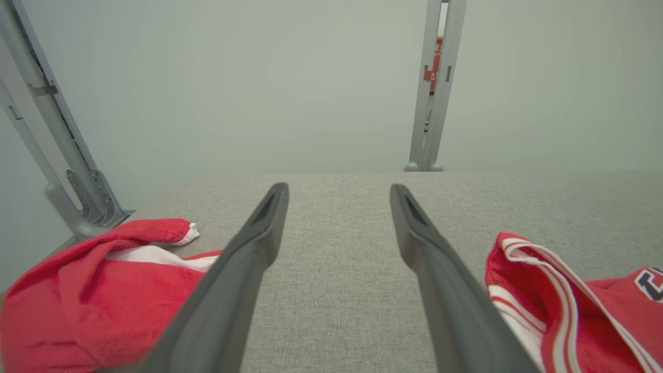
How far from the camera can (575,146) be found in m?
0.672

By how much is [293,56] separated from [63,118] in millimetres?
693

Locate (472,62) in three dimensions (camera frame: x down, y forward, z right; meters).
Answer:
(-0.273, 0.589, 0.334)

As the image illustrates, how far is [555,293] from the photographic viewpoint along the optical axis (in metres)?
0.147

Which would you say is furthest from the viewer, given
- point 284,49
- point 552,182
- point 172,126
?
point 172,126

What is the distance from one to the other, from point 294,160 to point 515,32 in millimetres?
621

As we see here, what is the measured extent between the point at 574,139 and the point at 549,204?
525 mm

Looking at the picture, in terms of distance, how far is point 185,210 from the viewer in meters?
0.354

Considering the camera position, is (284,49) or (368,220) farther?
(284,49)

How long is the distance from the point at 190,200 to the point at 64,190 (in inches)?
25.56

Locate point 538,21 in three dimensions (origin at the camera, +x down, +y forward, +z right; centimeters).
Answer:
(-34.9, 54.0, 46.1)

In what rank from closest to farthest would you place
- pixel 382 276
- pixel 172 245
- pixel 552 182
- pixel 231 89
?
1. pixel 382 276
2. pixel 172 245
3. pixel 552 182
4. pixel 231 89

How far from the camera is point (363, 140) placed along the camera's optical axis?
0.703 meters

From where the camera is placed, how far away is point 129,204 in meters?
0.851

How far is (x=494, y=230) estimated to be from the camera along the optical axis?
281 mm

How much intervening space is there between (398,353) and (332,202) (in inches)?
7.70

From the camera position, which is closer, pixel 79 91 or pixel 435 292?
pixel 435 292

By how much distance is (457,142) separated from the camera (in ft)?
2.257

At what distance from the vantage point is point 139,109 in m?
0.684

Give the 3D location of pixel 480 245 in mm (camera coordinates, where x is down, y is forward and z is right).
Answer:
(71, 262, 156)

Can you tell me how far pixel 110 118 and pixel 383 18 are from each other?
0.784 metres

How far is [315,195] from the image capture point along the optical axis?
1.193 ft

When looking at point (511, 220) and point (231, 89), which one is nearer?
point (511, 220)
